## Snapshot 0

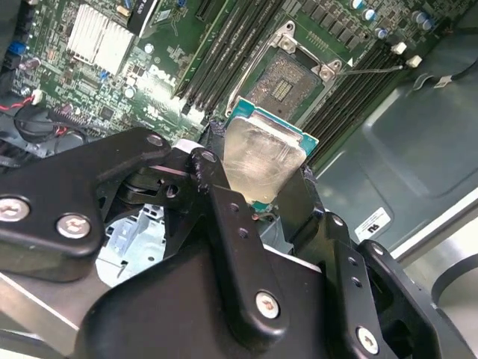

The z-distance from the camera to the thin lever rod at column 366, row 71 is 27.3 cm.
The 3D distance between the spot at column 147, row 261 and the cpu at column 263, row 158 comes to 19.9 cm.
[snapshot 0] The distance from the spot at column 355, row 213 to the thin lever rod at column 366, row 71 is 13.2 cm.
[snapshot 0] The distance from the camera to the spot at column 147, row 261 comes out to 29.1 cm.
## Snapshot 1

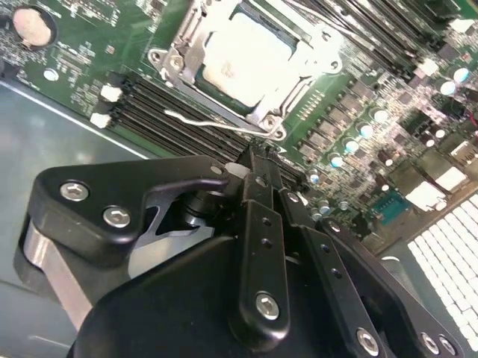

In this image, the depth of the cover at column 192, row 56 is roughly 17.4 cm.
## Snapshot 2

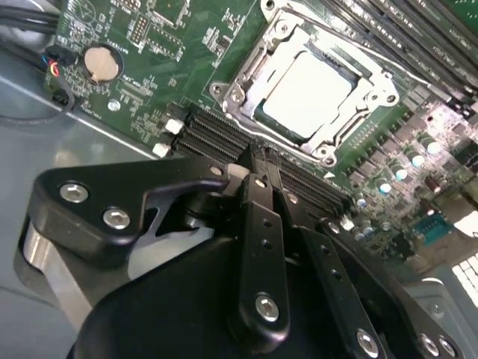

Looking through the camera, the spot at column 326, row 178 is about 22.1 cm away.
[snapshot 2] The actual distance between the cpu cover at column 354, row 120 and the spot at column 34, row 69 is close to 21.4 cm.
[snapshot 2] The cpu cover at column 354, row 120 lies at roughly 18.9 cm from the camera.
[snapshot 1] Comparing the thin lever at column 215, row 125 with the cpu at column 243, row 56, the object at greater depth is the thin lever.
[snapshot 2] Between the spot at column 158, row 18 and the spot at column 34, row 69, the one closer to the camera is the spot at column 158, row 18.
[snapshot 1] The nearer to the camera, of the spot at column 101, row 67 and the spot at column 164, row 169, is the spot at column 164, row 169.
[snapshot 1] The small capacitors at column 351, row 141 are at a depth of 20.0 cm.
